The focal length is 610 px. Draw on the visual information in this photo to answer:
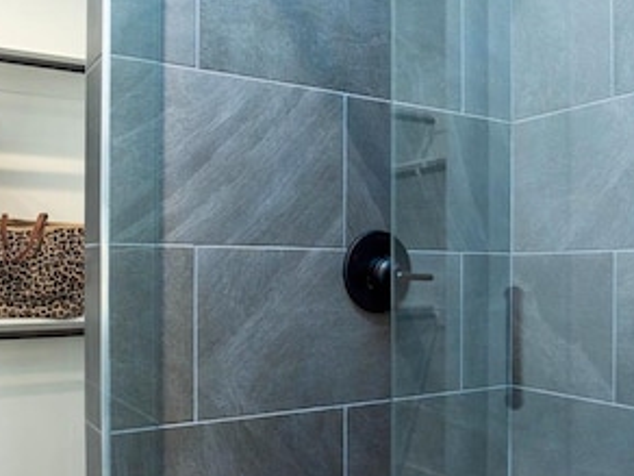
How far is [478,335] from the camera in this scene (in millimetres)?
1229

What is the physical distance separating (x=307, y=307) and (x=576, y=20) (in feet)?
2.47

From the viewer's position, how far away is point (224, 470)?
3.26 feet

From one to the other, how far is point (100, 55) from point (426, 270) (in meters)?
0.68

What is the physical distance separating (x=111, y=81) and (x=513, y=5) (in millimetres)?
817

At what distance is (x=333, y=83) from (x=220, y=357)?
53cm

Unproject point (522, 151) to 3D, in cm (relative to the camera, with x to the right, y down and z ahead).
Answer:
(43, -17, 127)

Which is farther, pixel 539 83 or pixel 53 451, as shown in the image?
pixel 53 451

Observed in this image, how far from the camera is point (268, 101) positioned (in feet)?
3.55

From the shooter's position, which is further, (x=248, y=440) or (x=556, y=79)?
(x=556, y=79)

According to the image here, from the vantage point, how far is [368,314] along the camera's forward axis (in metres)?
1.14

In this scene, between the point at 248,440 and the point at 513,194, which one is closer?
the point at 248,440

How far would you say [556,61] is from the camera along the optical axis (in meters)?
1.22

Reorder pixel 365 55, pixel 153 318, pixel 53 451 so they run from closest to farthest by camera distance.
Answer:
pixel 153 318
pixel 365 55
pixel 53 451

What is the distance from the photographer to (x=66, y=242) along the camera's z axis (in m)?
1.73

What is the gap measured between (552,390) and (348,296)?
0.46 metres

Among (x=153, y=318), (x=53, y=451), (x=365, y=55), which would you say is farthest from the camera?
(x=53, y=451)

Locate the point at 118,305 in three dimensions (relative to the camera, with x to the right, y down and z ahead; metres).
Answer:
(-0.31, 0.11, 0.97)

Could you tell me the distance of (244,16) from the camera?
3.54 ft

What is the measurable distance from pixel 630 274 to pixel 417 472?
551 mm

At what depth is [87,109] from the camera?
1085 mm

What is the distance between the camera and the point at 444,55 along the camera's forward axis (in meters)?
1.25

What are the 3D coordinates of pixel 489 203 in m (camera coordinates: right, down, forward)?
(0.36, -0.07, 1.27)
